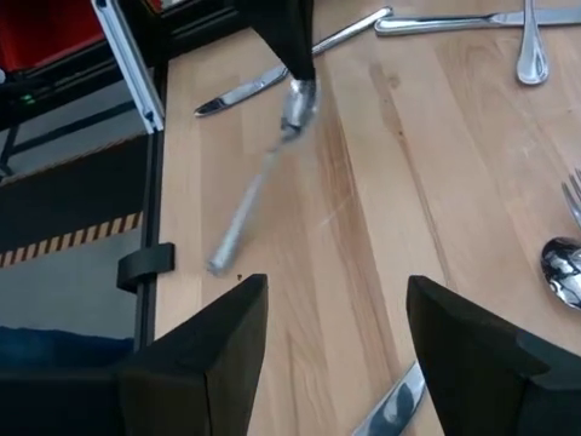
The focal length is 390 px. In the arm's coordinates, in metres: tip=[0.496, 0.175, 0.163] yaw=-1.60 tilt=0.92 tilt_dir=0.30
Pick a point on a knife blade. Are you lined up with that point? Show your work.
Knife blade: pixel (409, 394)
Spot straight below the gripper: (420, 365)
Gap right in the image ≈ -0.009 m
Gap up in the image ≈ -0.016 m
Image right, in the arm's axes = (cos(yaw), sin(yaw)) = (cos(-1.60), sin(-1.60)) = (-0.029, -1.000)
Image up, in the arm's axes = (-sin(yaw), cos(yaw)) = (1.000, -0.029)
Move = gap right × image right + gap up × image up = -0.009 × (-0.029, -1.000) + (-0.016) × (1.000, -0.029) = (-0.016, 0.009) m
Goal = tip + move = (0.496, 0.175) + (-0.016, 0.009) = (0.480, 0.184) m
Length of the move = √((-0.016)² + 0.009²) = 0.018 m
Lined up (within 0.02 m)? 0.018 < 0.02, so yes
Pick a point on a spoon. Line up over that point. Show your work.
Spoon: pixel (301, 102)
Spot straight below the gripper: (420, 365)
Gap right in the image ≈ -0.059 m
Gap up in the image ≈ 0.197 m
Image right, in the arm's axes = (cos(yaw), sin(yaw)) = (cos(-1.60), sin(-1.60)) = (-0.029, -1.000)
Image up, in the arm's axes = (-sin(yaw), cos(yaw)) = (1.000, -0.029)
Move = gap right × image right + gap up × image up = -0.059 × (-0.029, -1.000) + 0.197 × (1.000, -0.029) = (0.199, 0.053) m
Goal = tip + move = (0.496, 0.175) + (0.199, 0.053) = (0.695, 0.228) m
Length of the move = √(0.199² + 0.053²) = 0.206 m
Lined up before the move (within 0.02 m)? 0.206 ≥ 0.02, so no
